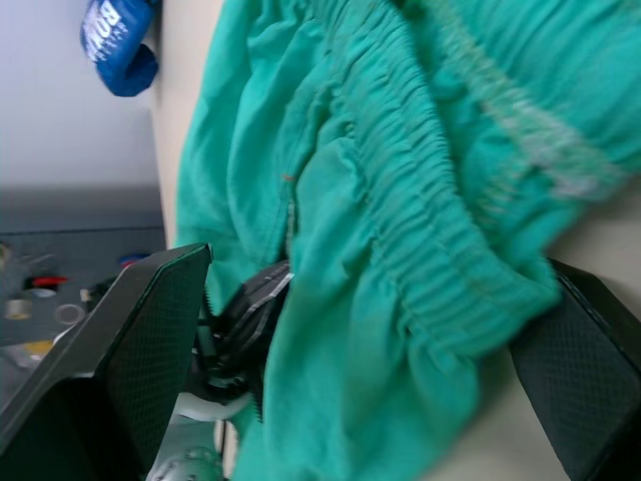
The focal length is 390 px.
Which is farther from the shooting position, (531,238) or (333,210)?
(333,210)

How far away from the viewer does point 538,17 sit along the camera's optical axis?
0.066m

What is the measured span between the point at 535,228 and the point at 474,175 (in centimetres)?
1.5

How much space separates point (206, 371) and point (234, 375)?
0.015 metres

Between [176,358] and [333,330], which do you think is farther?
[333,330]

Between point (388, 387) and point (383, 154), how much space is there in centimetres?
5.6

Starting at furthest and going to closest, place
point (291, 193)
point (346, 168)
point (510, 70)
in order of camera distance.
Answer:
1. point (291, 193)
2. point (346, 168)
3. point (510, 70)

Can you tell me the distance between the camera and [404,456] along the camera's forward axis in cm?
10.3

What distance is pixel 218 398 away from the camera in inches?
8.32

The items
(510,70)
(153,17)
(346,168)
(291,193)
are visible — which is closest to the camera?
(510,70)

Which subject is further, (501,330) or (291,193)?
(291,193)

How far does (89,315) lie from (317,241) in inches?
2.29

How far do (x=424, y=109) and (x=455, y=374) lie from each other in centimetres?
5.7

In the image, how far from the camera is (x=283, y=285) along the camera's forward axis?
0.573ft

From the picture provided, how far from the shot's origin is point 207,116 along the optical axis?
0.595ft

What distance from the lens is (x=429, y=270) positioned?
0.263 ft

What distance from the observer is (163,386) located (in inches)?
2.82

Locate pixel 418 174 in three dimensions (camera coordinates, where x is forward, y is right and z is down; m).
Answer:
(0.081, 0.020, -0.013)

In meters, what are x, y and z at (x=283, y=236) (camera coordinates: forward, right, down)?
(0.171, -0.016, 0.000)

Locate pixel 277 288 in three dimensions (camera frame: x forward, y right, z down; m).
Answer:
(0.176, -0.020, 0.023)

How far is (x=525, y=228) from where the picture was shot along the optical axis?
7.3cm

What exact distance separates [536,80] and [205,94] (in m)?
0.149

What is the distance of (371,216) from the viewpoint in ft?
0.301
